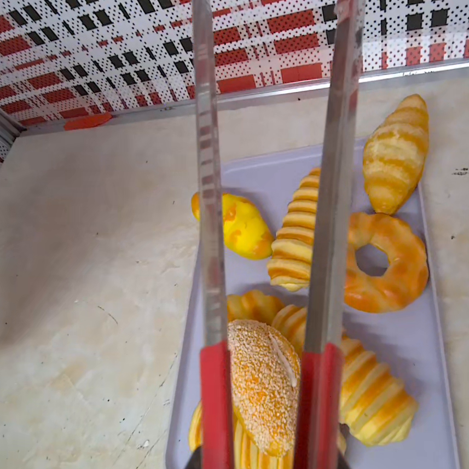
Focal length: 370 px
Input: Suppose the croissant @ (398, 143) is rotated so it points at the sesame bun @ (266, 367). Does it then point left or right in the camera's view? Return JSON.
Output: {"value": "left"}
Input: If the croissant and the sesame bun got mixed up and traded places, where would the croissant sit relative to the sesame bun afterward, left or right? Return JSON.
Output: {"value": "left"}
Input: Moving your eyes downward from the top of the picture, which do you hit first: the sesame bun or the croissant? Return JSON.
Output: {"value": "the croissant"}
